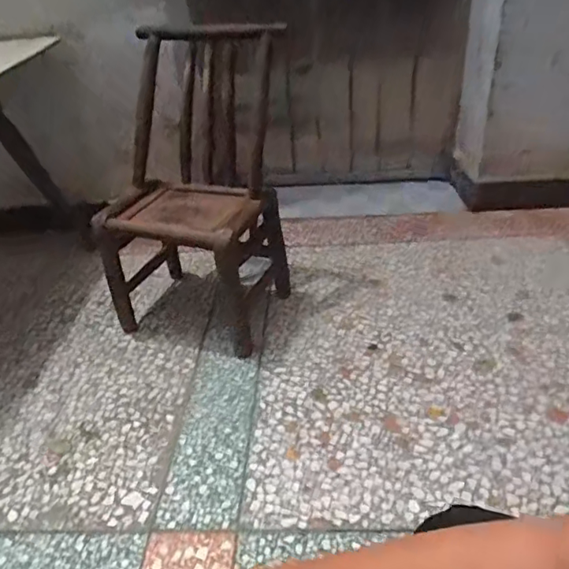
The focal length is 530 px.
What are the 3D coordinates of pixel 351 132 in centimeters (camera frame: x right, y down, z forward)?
(21.7, -49.7, 174.3)

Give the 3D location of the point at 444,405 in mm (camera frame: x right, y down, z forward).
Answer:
(324, 245, 1085)

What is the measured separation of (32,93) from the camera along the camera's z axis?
140.7 centimetres

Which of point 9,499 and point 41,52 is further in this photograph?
point 41,52

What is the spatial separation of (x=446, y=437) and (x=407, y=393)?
12.1 centimetres

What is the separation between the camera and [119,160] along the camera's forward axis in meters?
1.579

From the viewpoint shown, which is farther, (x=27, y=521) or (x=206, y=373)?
(x=206, y=373)

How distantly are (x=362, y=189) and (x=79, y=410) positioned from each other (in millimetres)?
1235

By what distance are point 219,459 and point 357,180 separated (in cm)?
129.1

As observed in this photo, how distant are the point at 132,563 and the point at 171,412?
1.016 feet

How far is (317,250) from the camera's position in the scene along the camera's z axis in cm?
158.2

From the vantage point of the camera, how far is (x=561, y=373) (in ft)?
3.693

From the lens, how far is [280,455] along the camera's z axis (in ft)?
3.317

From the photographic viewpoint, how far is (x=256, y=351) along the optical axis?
1.273m

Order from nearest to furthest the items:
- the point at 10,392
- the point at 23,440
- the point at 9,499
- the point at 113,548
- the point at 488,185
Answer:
the point at 113,548 → the point at 9,499 → the point at 23,440 → the point at 10,392 → the point at 488,185

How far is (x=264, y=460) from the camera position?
1.007 metres

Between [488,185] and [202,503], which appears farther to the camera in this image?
[488,185]

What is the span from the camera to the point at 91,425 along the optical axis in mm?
1108

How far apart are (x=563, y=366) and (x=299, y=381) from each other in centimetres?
56.5

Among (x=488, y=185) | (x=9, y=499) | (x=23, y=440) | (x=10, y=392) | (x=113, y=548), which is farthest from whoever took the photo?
(x=488, y=185)

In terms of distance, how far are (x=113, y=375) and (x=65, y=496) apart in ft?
1.005

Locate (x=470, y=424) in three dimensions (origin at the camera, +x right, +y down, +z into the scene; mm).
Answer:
(363, 274, 1047)

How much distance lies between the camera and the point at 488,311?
4.343ft
